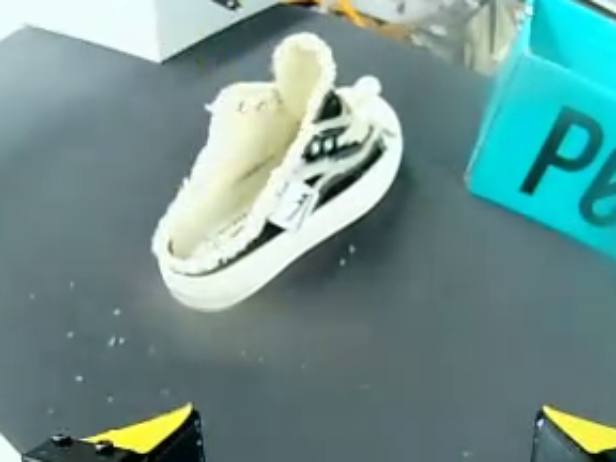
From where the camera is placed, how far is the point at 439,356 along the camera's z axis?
30.2cm

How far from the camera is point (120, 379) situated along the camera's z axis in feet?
0.90

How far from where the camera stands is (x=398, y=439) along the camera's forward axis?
26.0 cm

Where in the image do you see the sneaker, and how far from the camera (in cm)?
[272, 178], 29.4 cm

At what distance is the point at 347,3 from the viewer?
79.58 inches

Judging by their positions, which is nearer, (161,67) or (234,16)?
(161,67)

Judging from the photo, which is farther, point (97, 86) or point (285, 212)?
point (97, 86)

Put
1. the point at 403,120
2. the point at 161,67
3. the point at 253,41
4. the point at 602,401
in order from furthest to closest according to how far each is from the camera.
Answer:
the point at 253,41 → the point at 161,67 → the point at 403,120 → the point at 602,401

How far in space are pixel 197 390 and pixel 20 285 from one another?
0.590 feet

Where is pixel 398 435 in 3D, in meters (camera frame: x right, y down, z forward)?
(0.055, 0.130, 0.262)

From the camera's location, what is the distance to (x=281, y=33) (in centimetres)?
61.9

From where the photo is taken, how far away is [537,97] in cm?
32.3

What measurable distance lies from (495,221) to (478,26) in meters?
1.56

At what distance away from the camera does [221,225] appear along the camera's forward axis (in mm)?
323

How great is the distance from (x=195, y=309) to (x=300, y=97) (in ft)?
0.56

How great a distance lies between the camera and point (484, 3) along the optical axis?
5.270 feet

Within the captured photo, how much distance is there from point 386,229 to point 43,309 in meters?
0.29

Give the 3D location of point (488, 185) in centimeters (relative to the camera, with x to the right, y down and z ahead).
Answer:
(17.0, -4.6, 40.4)
